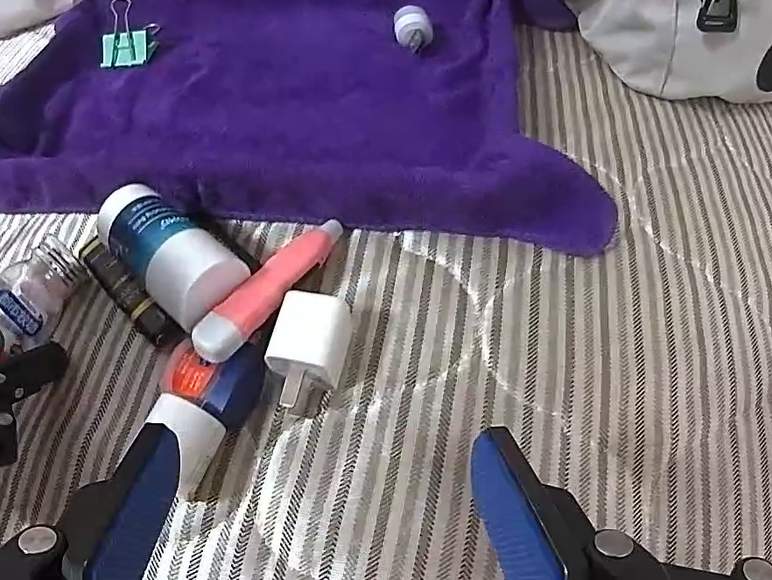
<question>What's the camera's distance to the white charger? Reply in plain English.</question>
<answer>That's 194 millimeters.</answer>
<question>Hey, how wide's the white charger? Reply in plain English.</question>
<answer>Looks like 29 millimeters.</answer>
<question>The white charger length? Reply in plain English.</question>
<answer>I'd say 47 millimeters.</answer>
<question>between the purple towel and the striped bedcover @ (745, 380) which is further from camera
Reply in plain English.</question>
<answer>The purple towel, it's more distant.</answer>
